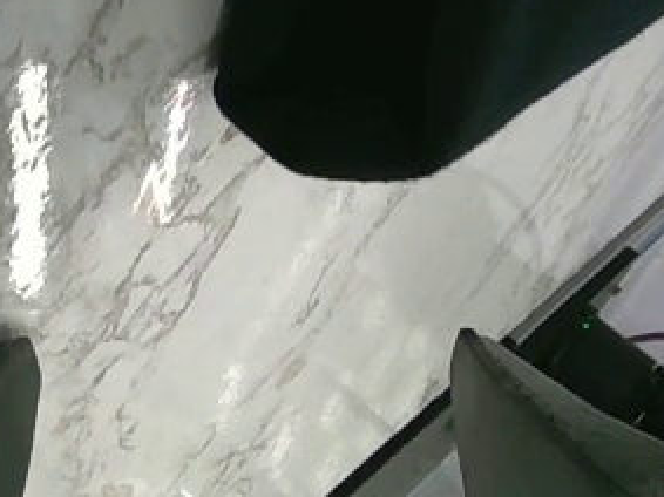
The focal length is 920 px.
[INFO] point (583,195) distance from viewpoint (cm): 44.6
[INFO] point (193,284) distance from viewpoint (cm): 18.5
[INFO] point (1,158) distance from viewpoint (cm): 11.7
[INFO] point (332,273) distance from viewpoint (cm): 24.4
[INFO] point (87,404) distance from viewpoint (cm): 18.2
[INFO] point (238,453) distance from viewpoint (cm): 28.5
